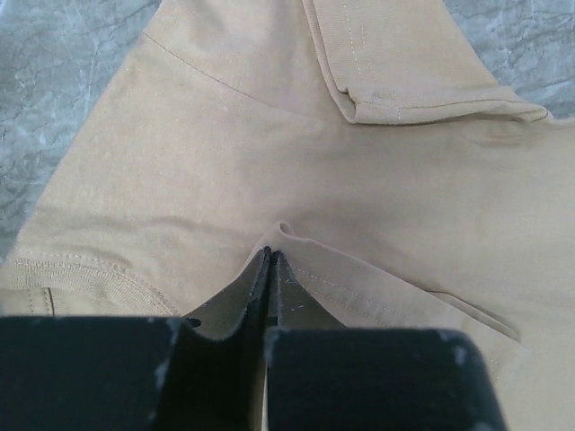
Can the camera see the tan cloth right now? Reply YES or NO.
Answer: YES
